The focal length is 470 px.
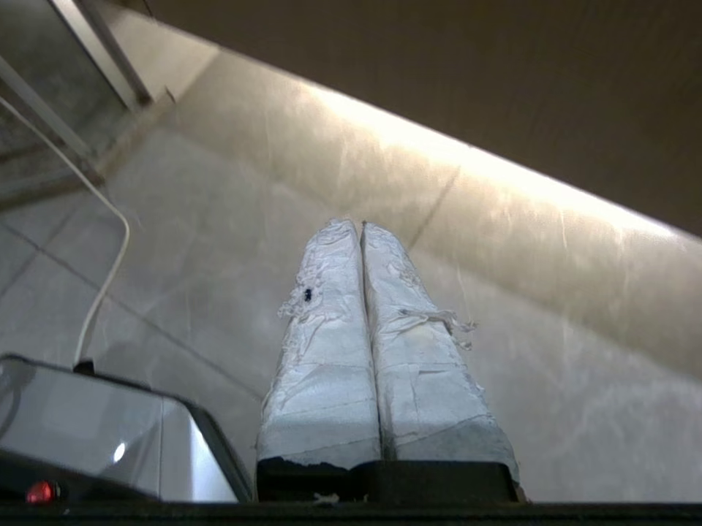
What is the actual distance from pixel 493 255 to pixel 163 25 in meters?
0.63

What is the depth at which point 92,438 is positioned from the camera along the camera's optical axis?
1.472ft

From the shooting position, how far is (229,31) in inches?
25.58

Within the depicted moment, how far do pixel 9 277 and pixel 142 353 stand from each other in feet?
1.00

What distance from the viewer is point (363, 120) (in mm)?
865

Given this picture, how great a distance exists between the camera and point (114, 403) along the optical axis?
1.504 ft

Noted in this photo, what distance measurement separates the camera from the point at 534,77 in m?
0.46

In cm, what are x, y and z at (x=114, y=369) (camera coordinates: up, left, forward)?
(-16.7, 37.0, 72.0)

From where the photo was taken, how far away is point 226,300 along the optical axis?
2.459 ft

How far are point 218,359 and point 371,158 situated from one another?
423 millimetres

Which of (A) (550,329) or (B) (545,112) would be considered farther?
(A) (550,329)

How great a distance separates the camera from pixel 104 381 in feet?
1.54

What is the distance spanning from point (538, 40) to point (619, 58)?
66 millimetres

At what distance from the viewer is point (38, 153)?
0.88 m

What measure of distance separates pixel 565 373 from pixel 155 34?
2.784 ft

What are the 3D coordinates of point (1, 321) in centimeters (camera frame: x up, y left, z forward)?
(-10.0, 59.1, 76.1)

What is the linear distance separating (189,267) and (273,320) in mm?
174

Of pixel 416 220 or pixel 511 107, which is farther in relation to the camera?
pixel 416 220

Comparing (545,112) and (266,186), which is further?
(266,186)

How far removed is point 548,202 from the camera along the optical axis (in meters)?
0.78

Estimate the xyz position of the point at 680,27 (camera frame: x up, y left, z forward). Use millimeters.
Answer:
(171, -239, 361)
